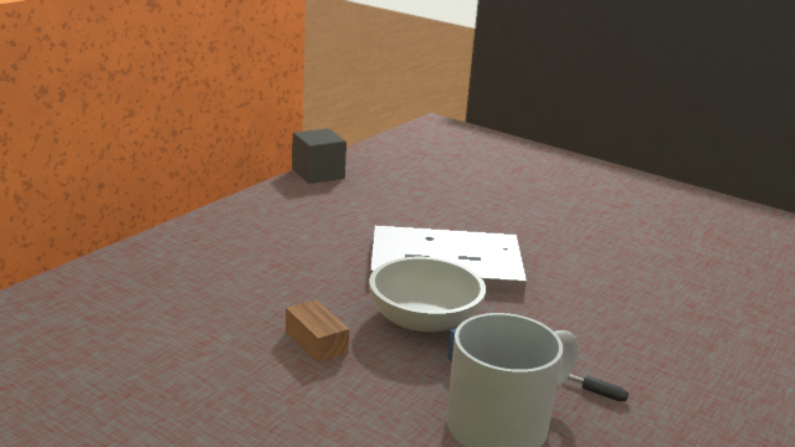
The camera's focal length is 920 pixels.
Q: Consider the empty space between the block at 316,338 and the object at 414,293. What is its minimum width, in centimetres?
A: 3.8 cm
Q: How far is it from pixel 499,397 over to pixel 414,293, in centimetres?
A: 21.6 cm
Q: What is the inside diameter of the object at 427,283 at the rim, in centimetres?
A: 9.0 cm
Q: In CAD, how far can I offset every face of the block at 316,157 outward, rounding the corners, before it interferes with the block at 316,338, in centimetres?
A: 30.0 cm
